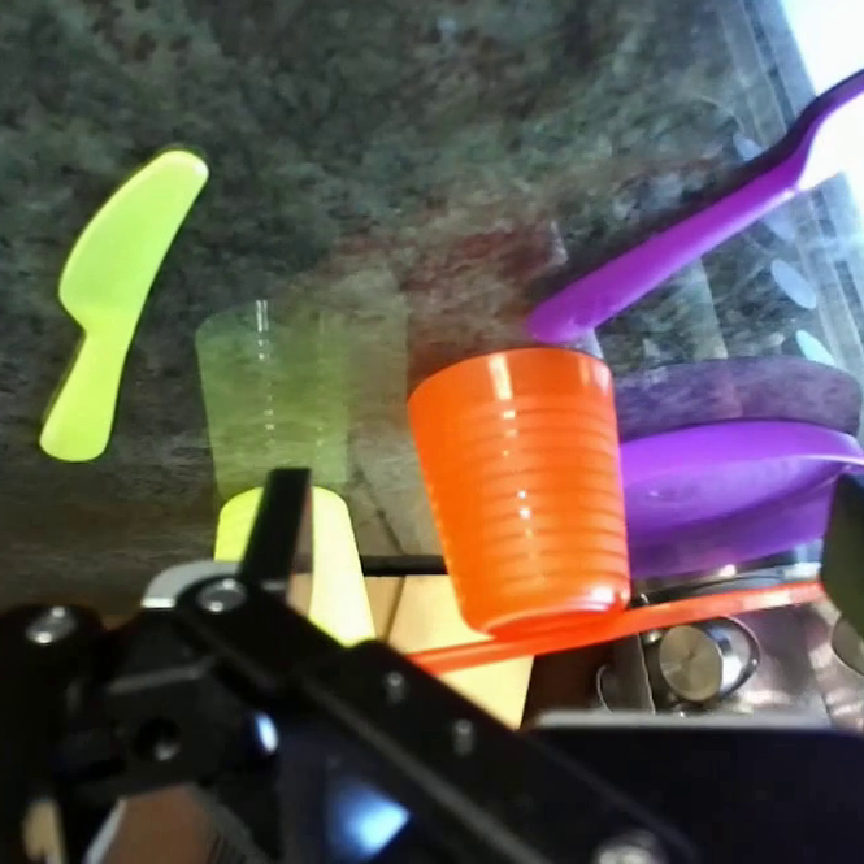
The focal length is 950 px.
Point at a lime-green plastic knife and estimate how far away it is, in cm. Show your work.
Pixel: (127, 235)
Opposite edges: (60, 281), (140, 312)
Size in pixels = √((140 - 60)² + (312 - 281)²) = 86 px
Actual size ≈ 2.3 cm
Depth = focal length · actual size / size in pixels = 950 · 2.3 / 86 = 25.4 cm
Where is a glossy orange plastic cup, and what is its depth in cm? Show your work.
Pixel: (515, 411)
Opposite edges: (432, 505), (619, 477)
Size in pixels = √((619 - 432)² + (505 - 477)²) = 189 px
Actual size ≈ 6.5 cm
Depth = focal length · actual size / size in pixels = 950 · 6.5 / 189 = 32.7 cm
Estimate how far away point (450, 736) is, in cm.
8.5
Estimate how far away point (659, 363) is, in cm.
34.6
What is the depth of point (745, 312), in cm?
31.7
